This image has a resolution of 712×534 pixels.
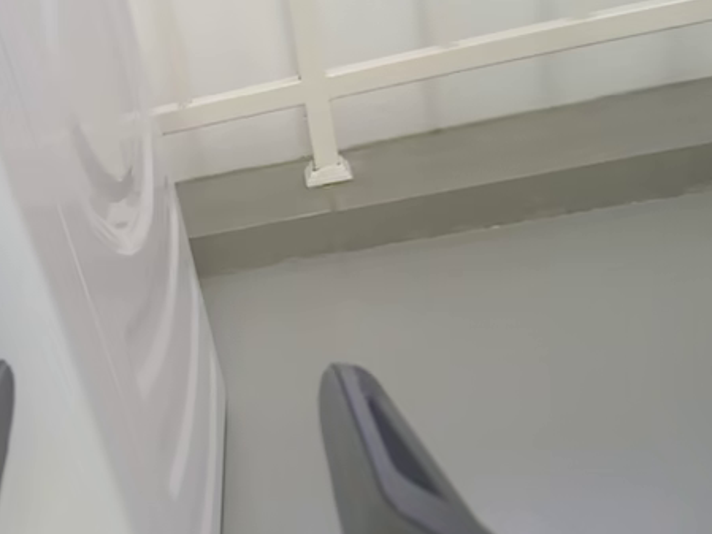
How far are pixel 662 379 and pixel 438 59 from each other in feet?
2.009

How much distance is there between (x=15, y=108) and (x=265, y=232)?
34.43 inches

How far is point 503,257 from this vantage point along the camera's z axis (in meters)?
1.197

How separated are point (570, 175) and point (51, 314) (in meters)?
1.008

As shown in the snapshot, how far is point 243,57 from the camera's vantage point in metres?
1.297

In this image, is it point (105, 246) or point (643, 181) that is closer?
point (105, 246)

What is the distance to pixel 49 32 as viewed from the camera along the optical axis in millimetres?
449

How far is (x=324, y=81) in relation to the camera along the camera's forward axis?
4.208ft

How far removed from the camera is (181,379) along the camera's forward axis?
2.223ft

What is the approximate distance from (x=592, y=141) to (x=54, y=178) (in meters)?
1.059

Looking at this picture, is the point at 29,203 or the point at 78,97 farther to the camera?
the point at 78,97

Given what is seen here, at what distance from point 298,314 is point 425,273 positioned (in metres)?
0.195

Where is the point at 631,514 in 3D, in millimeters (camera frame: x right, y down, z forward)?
(234, 218, 750)

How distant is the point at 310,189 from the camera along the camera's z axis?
1.320 m

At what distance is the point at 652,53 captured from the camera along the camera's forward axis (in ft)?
4.845

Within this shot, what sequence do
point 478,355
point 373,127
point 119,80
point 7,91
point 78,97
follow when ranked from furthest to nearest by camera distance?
1. point 373,127
2. point 478,355
3. point 119,80
4. point 78,97
5. point 7,91

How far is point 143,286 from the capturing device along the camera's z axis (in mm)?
580

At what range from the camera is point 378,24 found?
1314mm

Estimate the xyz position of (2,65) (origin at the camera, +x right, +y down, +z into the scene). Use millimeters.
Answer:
(-170, -100, 357)

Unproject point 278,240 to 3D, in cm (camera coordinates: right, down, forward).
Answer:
(-12.6, -4.3, 124.5)

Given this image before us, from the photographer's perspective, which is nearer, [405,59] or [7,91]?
[7,91]

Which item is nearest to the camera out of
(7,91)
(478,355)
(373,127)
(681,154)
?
(7,91)

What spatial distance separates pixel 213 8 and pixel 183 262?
63.3 cm
